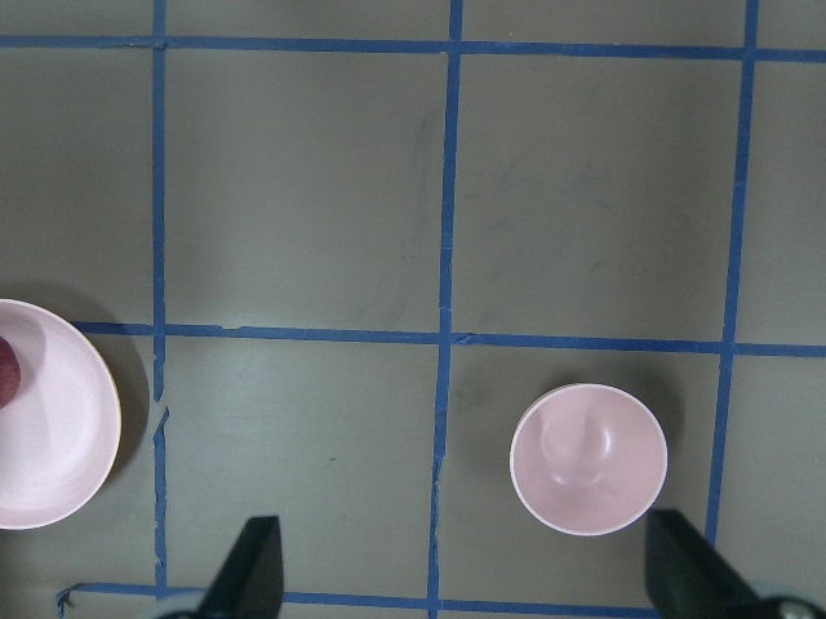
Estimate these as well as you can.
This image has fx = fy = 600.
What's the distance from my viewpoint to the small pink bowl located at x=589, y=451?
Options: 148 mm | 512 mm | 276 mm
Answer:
512 mm
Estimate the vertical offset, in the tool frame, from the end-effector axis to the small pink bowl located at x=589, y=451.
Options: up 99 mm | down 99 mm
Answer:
down 99 mm
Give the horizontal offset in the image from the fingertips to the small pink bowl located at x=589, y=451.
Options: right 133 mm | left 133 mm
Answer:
right 133 mm
